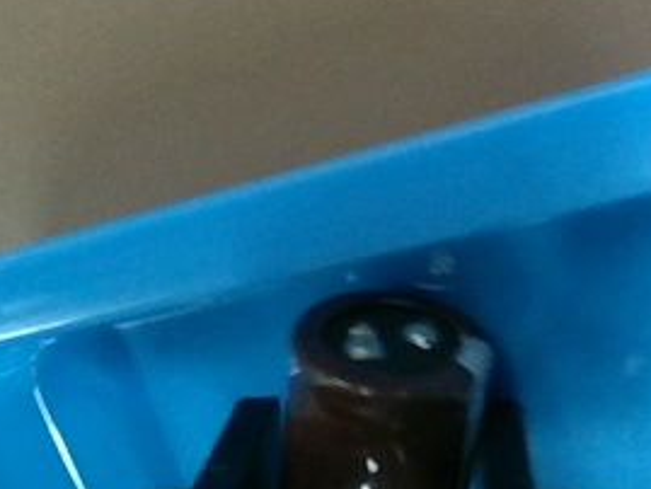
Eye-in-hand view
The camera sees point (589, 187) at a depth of 10.8 cm.
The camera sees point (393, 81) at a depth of 14.5 cm.
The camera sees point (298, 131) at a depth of 15.4 cm.
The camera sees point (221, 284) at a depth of 12.8 cm.
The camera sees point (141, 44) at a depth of 15.6 cm.
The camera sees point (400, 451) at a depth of 13.6 cm.
